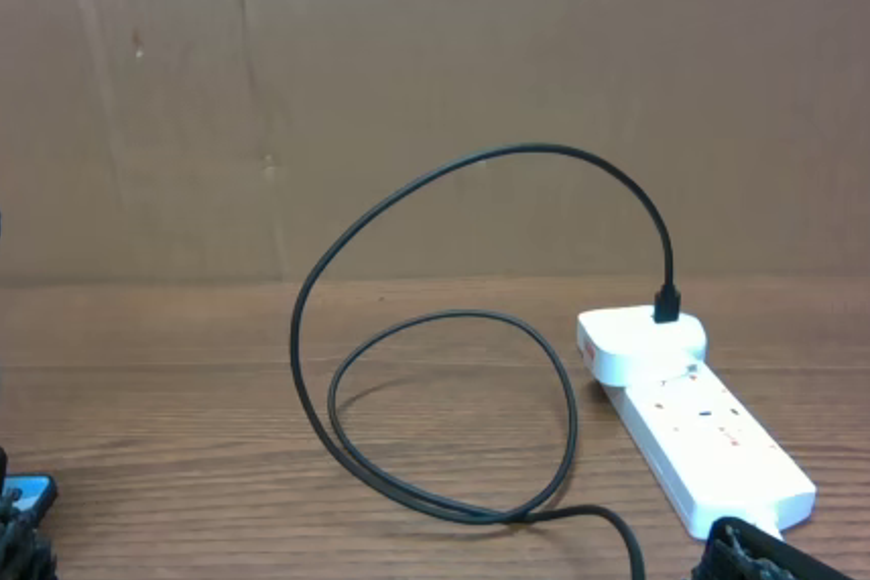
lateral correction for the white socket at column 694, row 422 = Right
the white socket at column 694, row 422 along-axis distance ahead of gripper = 0.237 meters
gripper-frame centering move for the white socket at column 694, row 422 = 0.173 meters to the right, then 0.140 meters down
